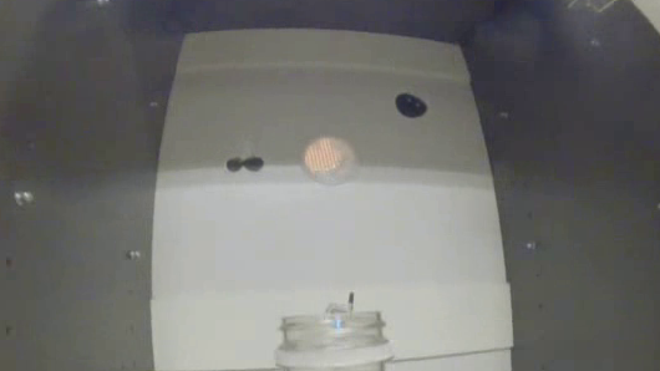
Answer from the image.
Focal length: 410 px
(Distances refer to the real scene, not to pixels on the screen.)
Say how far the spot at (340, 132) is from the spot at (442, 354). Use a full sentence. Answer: From the spot at (340, 132) to the spot at (442, 354) it is 324 mm.
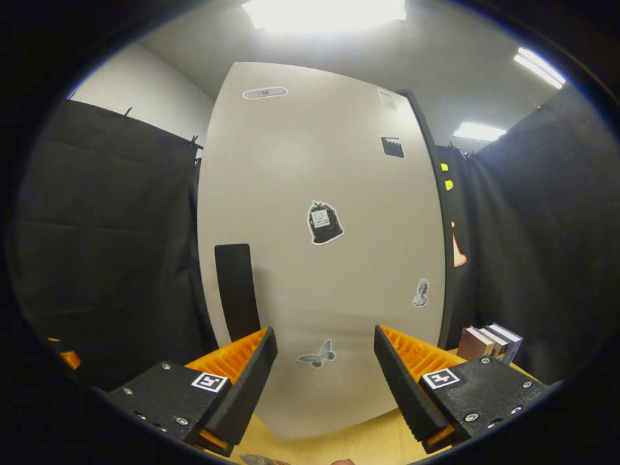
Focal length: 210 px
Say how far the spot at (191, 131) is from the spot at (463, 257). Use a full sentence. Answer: From the spot at (191, 131) to the spot at (463, 257) it is 3194 mm.
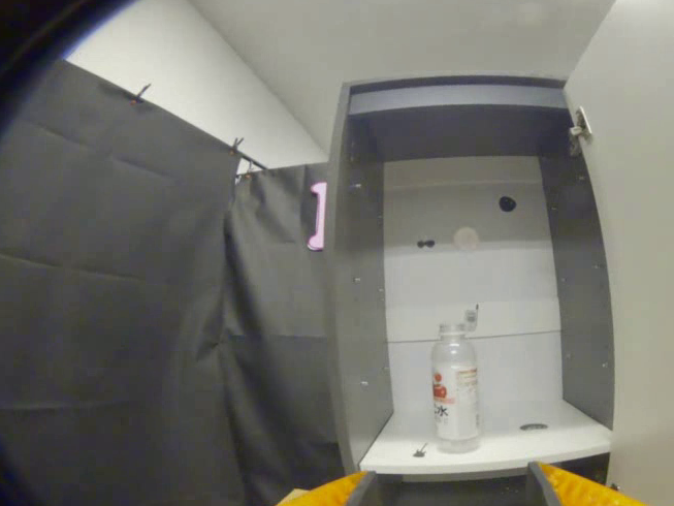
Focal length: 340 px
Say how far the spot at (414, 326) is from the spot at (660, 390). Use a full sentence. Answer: From the spot at (414, 326) to the spot at (660, 390) it is 549 mm.
